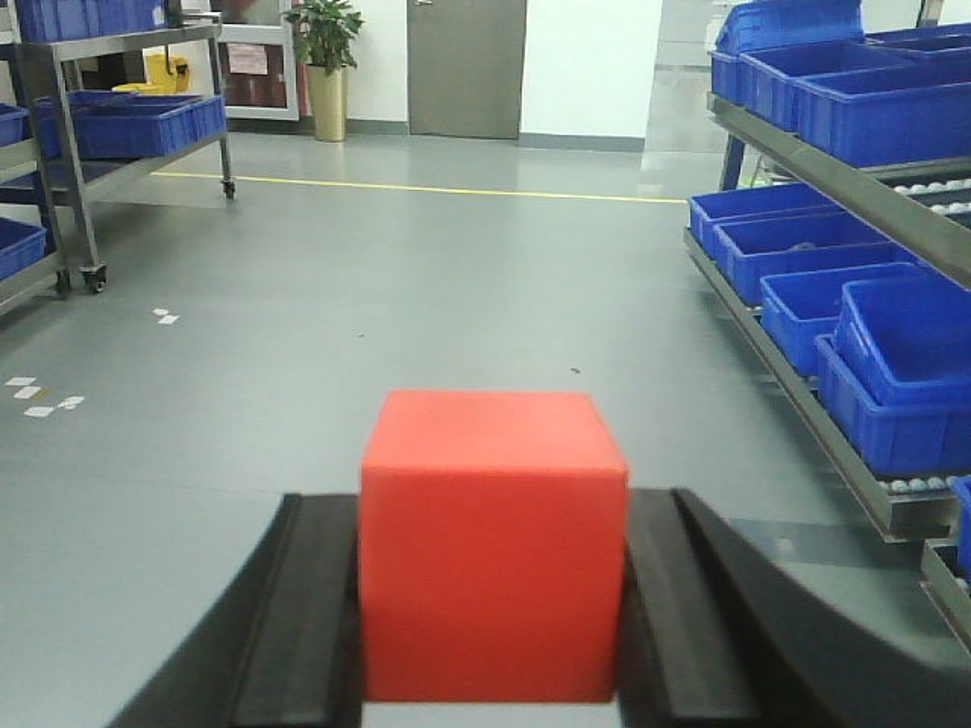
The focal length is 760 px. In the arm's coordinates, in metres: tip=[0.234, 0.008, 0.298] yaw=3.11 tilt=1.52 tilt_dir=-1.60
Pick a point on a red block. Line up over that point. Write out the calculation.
Red block: at (493, 492)
Where the gripper would land: (481, 528)
Offset right in the image ≈ 0.002 m
Offset up in the image ≈ -0.021 m (measured in the arm's xy plane; from this camera angle, the point appears above the landing spot)
Image right, in the arm's axes = (cos(yaw), sin(yaw)) = (cos(3.11), sin(3.11)) = (-1.000, 0.032)
Image up, in the arm's axes = (-sin(yaw), cos(yaw)) = (-0.032, -1.000)
Move = offset right × image right + offset up × image up = 0.002 × (-1.000, 0.032) + (-0.021) × (-0.032, -1.000) = (-0.001, 0.021) m
Target = tip + move = (0.234, 0.008) + (-0.001, 0.021) = (0.233, 0.029) m
Distance to move = √((-0.001)² + 0.021²) = 0.021 m
Lined up before moving (within 0.02 m)? 0.021 ≥ 0.02, so no
